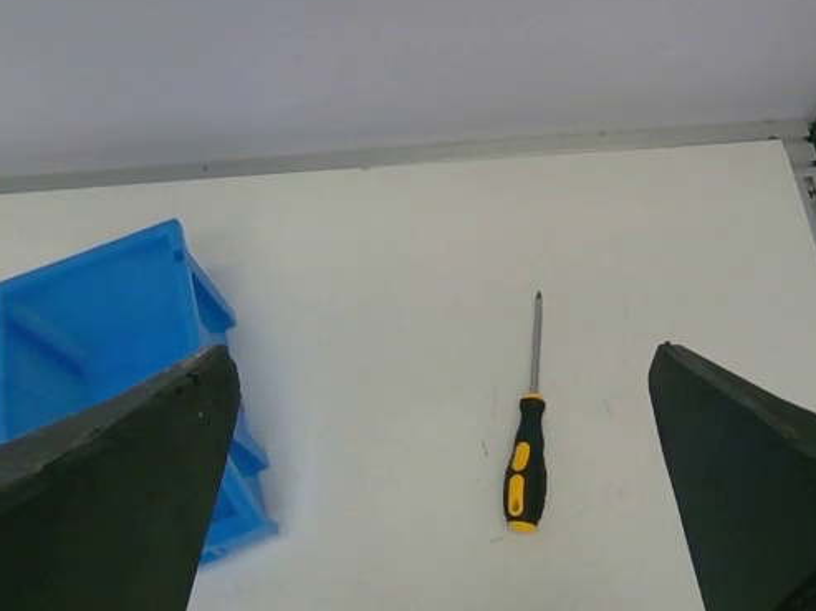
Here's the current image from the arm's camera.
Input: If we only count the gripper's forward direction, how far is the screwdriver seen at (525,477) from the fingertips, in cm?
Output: Estimated 12.8 cm.
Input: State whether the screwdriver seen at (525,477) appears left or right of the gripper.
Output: It's right for the screwdriver seen at (525,477).
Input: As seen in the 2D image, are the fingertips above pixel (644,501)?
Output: Yes.
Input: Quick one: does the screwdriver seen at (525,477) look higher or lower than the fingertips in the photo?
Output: The screwdriver seen at (525,477) is lower in the photo.
